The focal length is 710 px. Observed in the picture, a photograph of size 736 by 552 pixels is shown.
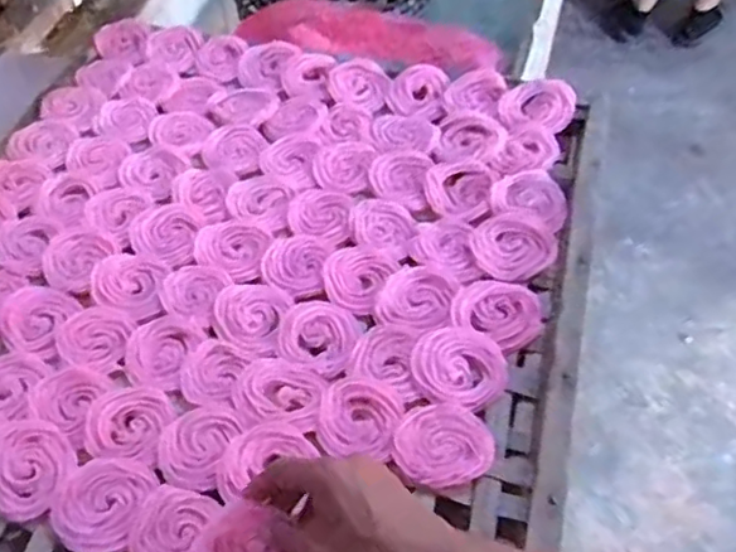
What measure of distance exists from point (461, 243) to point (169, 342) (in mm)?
281

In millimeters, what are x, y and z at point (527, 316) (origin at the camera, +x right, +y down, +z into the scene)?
(128, 38, 627)

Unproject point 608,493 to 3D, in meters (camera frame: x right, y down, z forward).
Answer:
(0.470, 0.446, 1.482)

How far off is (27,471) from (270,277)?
0.271 metres

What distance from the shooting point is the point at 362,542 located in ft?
1.287

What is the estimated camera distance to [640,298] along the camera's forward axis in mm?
1869

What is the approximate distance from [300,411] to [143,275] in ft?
0.683

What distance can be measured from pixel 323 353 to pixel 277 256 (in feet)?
0.390

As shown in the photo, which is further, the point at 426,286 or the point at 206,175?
the point at 206,175

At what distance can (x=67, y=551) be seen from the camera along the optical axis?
0.461m

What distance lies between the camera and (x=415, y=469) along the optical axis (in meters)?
0.517

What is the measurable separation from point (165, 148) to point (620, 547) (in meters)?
1.172

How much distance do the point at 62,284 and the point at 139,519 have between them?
250 mm

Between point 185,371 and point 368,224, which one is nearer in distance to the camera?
point 185,371

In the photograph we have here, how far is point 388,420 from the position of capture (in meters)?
0.548

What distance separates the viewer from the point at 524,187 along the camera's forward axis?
72.5 cm

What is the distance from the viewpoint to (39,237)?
648 millimetres

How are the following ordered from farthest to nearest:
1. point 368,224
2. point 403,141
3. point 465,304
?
1. point 403,141
2. point 368,224
3. point 465,304

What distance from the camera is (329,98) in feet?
2.640

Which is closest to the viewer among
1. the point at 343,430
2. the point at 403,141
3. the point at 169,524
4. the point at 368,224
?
the point at 169,524

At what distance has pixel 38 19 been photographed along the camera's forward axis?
107.4 cm

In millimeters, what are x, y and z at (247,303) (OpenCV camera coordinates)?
(-111, 26, 624)

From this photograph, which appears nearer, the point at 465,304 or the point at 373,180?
the point at 465,304
